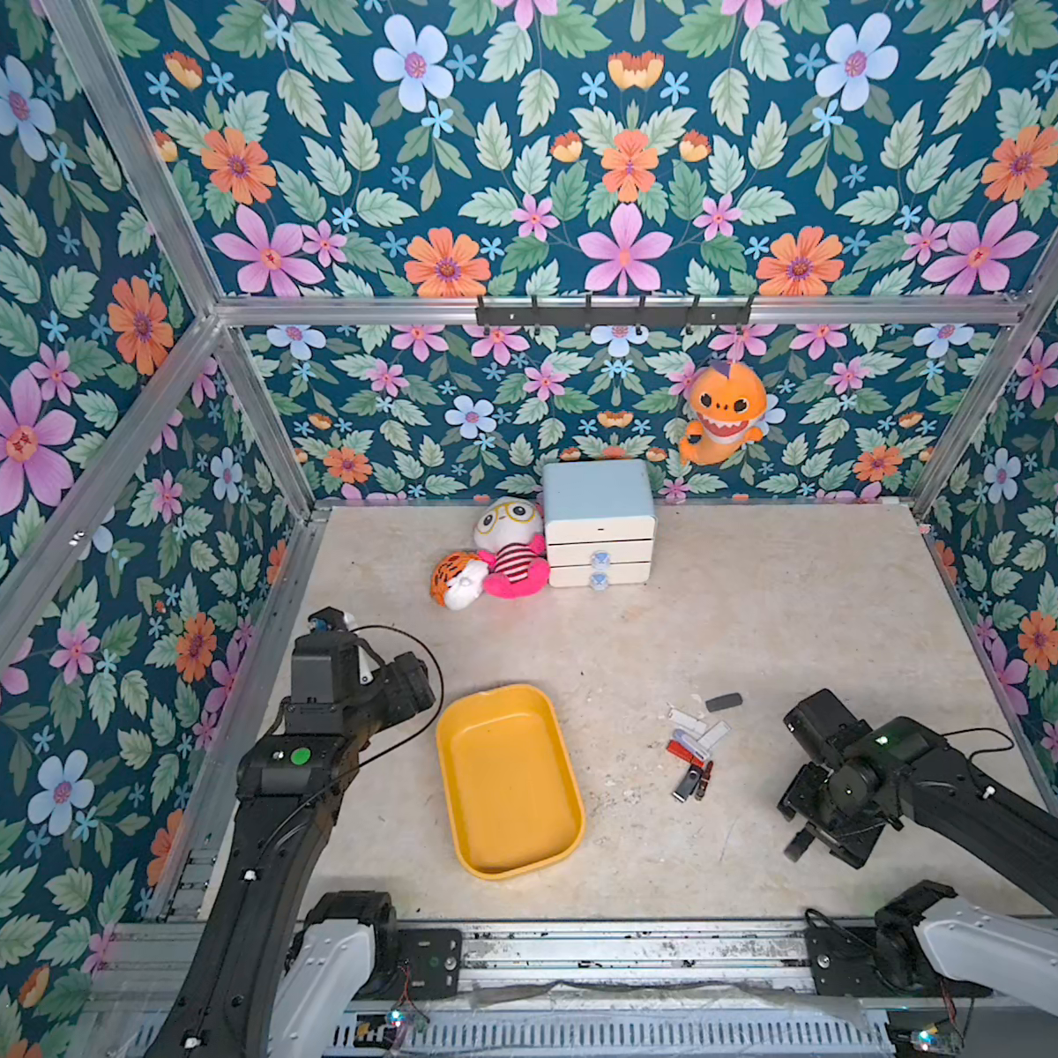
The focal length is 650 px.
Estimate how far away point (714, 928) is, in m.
0.781
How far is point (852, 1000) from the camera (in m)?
0.716
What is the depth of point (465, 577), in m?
1.041
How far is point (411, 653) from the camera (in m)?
0.723
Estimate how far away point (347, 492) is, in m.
1.253
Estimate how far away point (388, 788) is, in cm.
88.6
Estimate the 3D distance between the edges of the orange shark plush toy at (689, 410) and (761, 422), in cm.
11.4
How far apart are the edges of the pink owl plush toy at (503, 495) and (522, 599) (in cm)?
18.5
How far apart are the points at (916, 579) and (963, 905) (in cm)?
62.0
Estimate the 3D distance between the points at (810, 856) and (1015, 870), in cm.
36.2
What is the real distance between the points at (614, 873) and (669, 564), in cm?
51.7
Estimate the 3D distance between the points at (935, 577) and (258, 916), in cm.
110.5
